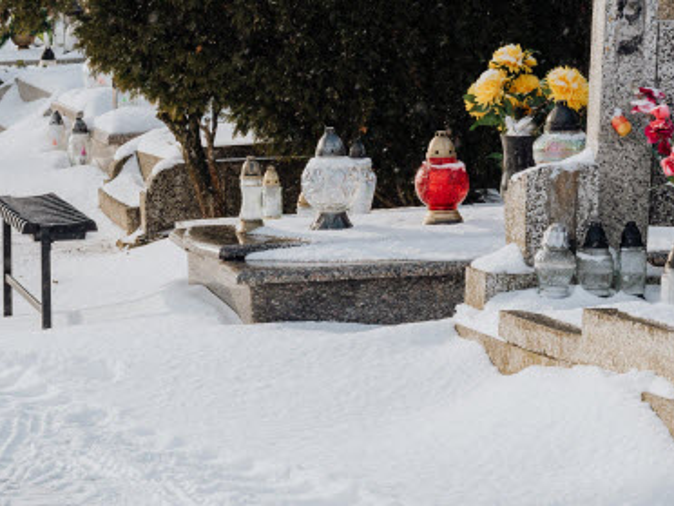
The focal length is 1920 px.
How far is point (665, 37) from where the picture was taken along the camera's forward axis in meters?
8.57

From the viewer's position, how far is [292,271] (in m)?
8.80

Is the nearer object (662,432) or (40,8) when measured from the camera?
(662,432)

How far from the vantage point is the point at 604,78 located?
8380mm

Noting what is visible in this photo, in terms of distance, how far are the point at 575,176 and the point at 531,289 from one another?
54 centimetres

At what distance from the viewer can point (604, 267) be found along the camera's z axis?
321 inches

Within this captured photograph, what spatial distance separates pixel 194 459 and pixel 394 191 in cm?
496

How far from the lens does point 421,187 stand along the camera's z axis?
32.1 ft

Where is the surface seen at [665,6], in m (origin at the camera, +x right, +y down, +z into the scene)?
(1.77, -1.33, 10.50)

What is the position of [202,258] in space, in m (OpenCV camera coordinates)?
(-0.68, 0.03, 9.62)

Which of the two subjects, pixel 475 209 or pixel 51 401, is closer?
pixel 51 401

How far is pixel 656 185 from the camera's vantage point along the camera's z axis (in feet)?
30.0

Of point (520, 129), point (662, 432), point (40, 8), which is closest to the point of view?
point (662, 432)

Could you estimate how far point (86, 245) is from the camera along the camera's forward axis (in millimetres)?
11992

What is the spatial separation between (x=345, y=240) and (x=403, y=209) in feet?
4.26

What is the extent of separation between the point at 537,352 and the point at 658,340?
3.00 feet

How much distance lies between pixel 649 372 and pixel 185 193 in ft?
17.9

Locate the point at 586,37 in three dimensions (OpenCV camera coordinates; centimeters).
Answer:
(141, -123, 1106)

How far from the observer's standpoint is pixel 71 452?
22.4 ft

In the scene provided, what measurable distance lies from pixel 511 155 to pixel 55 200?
2.57 m

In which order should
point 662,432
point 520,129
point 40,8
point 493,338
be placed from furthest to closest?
point 40,8, point 520,129, point 493,338, point 662,432

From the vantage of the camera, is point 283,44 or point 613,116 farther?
point 283,44

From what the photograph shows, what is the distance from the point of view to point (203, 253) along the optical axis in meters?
9.26
